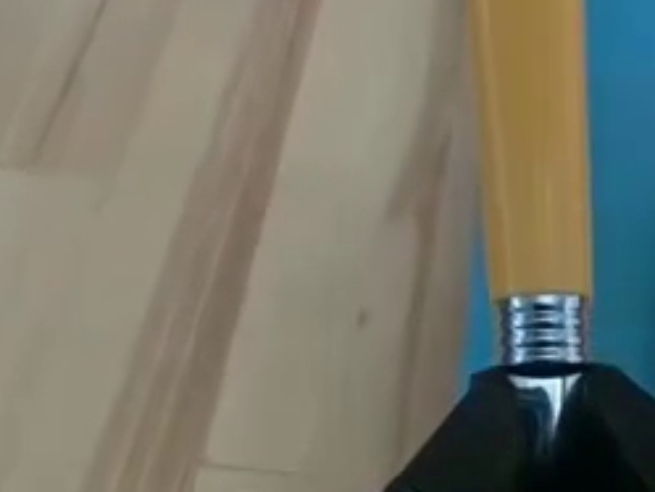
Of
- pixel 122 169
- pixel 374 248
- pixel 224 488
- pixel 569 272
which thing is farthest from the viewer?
pixel 122 169

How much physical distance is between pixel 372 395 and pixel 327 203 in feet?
0.183

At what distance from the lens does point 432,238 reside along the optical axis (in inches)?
8.61

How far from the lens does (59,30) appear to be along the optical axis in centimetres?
27.9

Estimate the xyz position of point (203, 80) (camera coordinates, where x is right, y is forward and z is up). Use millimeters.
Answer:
(-35, 259, 49)

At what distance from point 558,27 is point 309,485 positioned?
0.124m

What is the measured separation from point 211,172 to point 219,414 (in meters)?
0.070

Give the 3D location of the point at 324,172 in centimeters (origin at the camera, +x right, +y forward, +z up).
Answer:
(0.0, 23.5, 2.0)

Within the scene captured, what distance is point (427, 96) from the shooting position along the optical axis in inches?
9.58

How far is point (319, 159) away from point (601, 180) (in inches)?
3.01

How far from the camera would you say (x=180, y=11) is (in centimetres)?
27.5

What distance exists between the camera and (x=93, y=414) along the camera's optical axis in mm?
210

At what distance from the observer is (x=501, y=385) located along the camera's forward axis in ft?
0.320

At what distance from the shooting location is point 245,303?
0.714ft

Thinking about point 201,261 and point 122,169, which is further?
point 122,169

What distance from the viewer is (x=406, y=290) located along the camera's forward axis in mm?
212

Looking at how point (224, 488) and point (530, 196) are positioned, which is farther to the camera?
point (224, 488)

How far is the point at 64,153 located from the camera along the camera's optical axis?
25.2 centimetres

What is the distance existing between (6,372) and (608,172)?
16.0 cm

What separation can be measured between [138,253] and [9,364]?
0.133ft

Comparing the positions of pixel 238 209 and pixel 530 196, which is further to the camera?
pixel 238 209

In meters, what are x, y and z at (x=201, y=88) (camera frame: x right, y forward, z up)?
(-0.036, 0.257, 0.046)

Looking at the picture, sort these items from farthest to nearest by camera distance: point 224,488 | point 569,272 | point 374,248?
point 374,248 > point 224,488 > point 569,272
